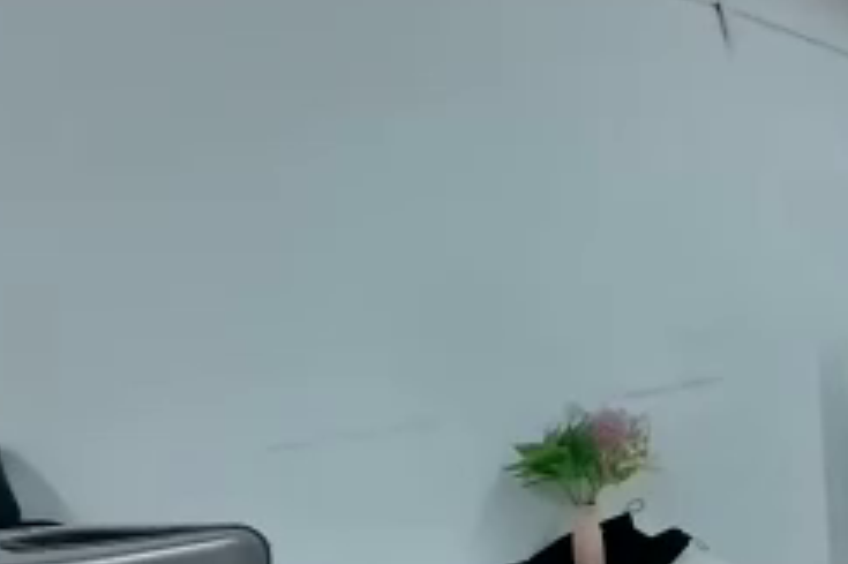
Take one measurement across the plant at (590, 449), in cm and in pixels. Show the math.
Physical size ≈ 22.4 cm
Edges: (537, 487), (640, 416)
Size in pixels = √((640 − 537)² + (487 − 416)²) = 125 px
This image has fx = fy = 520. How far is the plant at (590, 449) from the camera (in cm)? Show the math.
Depth = focal length × physical size ÷ size in pixels = 520 × 22.4 ÷ 125 = 93.2 cm
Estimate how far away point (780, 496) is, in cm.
126.4
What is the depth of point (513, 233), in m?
1.033
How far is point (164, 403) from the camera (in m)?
0.787
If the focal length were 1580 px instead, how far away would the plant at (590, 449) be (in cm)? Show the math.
Depth = focal length × physical size ÷ size in pixels = 1580 × 22.4 ÷ 125 = 283.1 cm
